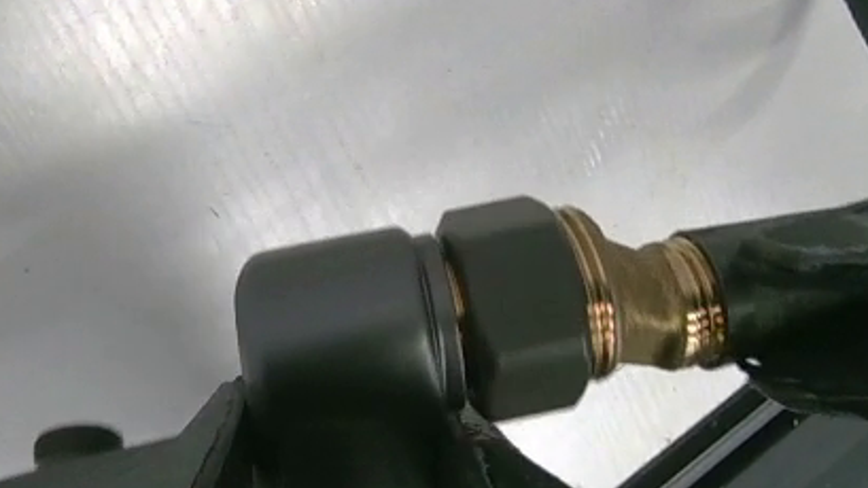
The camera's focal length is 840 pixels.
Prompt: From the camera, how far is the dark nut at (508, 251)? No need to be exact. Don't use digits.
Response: twelve centimetres

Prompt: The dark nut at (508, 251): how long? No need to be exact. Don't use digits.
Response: three centimetres

